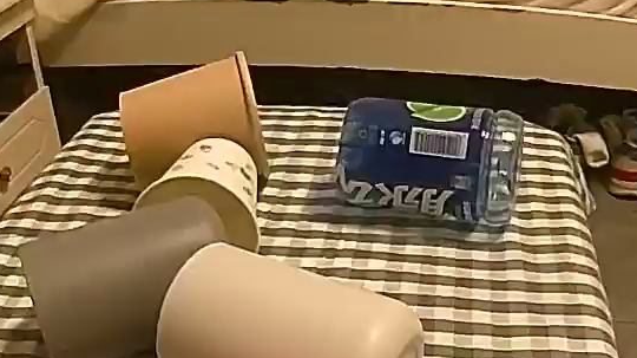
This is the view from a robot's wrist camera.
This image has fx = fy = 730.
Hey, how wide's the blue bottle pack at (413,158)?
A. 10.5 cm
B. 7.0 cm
B.
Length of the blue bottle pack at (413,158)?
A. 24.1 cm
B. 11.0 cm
B.
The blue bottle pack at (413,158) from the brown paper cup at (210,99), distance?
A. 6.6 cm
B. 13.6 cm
B.
